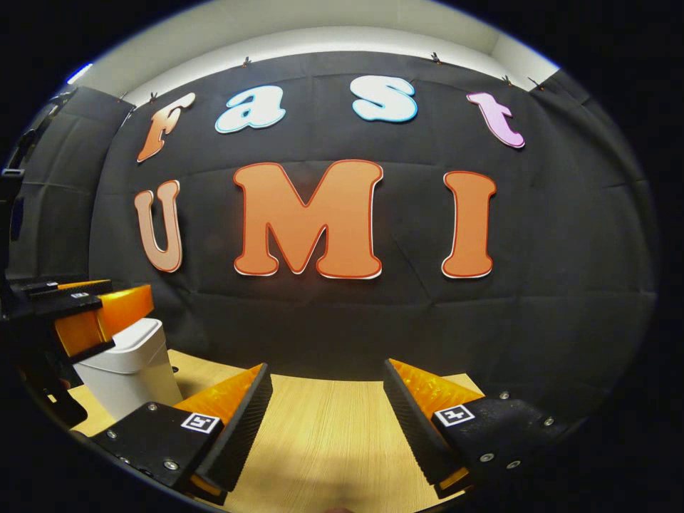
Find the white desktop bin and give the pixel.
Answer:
[132, 370]

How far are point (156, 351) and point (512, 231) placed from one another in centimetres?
87.4

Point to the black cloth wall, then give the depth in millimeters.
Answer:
(324,320), 542 millimeters

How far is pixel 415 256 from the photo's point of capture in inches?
19.91

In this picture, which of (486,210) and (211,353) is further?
(211,353)

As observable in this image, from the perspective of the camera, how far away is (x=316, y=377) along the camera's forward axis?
59.1cm

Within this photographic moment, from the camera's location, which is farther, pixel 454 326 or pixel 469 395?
pixel 454 326

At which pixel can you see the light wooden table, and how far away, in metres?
[324,428], 0.372 metres

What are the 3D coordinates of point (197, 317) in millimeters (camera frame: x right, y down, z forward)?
(-426, 206, 559)

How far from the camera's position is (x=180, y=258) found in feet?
1.71

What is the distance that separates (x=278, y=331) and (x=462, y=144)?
753 mm

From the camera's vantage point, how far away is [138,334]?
25.4cm

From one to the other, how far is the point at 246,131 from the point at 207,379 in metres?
0.82

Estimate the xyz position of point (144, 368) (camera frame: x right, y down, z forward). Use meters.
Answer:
(-0.318, 0.210, 0.221)

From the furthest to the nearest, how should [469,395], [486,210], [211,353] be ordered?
[211,353] > [486,210] > [469,395]

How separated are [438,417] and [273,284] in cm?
50.4

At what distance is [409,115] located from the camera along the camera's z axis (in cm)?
48.7

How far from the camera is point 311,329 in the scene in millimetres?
549

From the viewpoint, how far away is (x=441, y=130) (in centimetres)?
48.0

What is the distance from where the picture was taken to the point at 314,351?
566 millimetres
